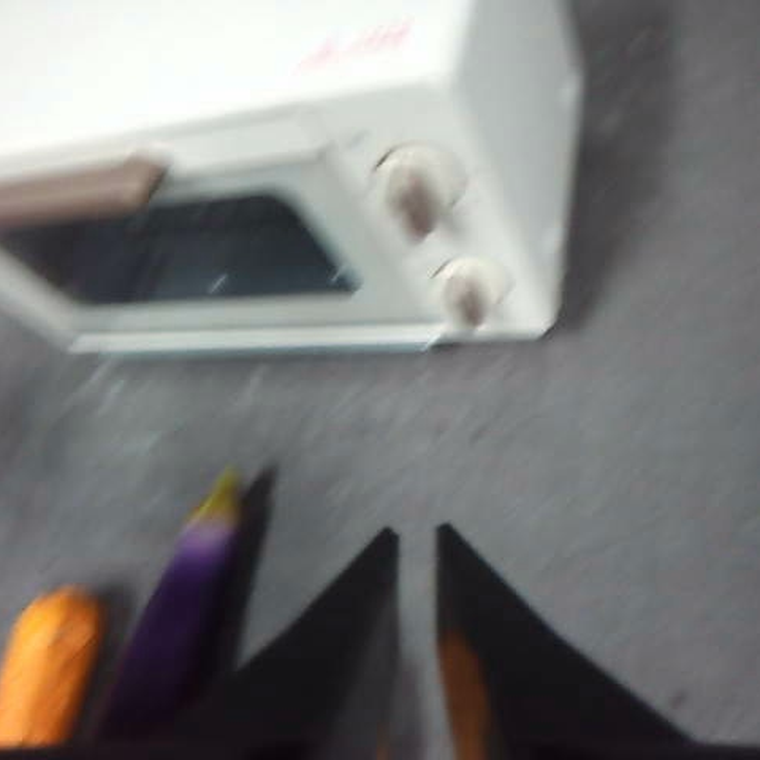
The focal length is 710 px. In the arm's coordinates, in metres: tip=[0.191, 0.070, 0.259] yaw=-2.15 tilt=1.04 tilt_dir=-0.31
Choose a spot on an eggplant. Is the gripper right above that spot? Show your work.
Eggplant: at (181, 610)
Where the gripper would land: (643, 747)
Error right in the picture ≈ -0.220 m
Error up in the picture ≈ 0.068 m
Picture right, in the arm's axes = (cos(yaw), sin(yaw)) = (cos(-2.15), sin(-2.15)) = (-0.547, -0.837)
Picture up, in the arm's axes = (-sin(yaw), cos(yaw)) = (0.837, -0.547)
Move = error right · picture right + error up · picture up = -0.220 · (-0.547, -0.837) + 0.068 · (0.837, -0.547) = (0.177, 0.147) m
Target = tip + move = (0.191, 0.070) + (0.177, 0.147) = (0.368, 0.217) m
Distance to move = √(0.177² + 0.147²) = 0.230 m
Lined up (within 0.02 m)? 0.230 ≥ 0.02, so no
